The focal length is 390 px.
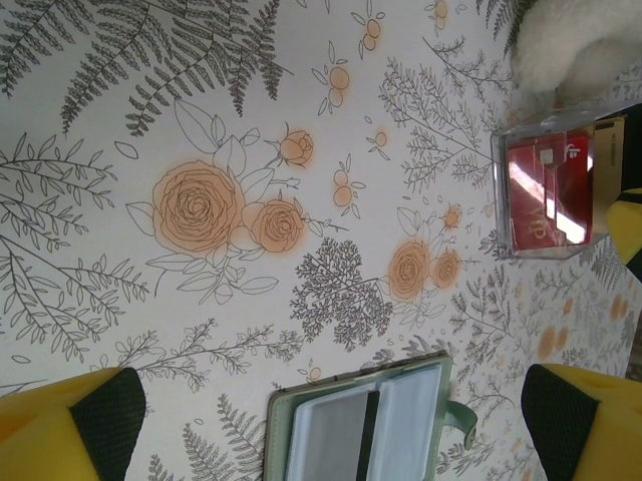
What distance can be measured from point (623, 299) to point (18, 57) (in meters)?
0.710

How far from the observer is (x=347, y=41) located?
0.201 metres

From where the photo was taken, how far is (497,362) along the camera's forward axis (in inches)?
14.07

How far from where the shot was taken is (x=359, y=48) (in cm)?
20.7

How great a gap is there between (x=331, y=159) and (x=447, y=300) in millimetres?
151

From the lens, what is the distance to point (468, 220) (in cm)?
29.3

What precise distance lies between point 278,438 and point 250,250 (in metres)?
0.108

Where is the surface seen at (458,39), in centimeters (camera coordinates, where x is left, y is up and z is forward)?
(-8.8, 13.2, 25.4)

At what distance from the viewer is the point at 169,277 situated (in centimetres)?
16.5

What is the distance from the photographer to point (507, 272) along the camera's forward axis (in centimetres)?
34.2

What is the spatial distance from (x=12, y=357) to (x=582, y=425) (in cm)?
17.1

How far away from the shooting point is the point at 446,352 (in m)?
0.304

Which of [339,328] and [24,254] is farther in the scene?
[339,328]

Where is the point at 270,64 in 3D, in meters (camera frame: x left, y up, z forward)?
(0.025, 0.081, 0.178)

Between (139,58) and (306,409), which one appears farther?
(306,409)

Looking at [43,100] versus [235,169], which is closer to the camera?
[43,100]

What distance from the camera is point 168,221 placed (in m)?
0.162
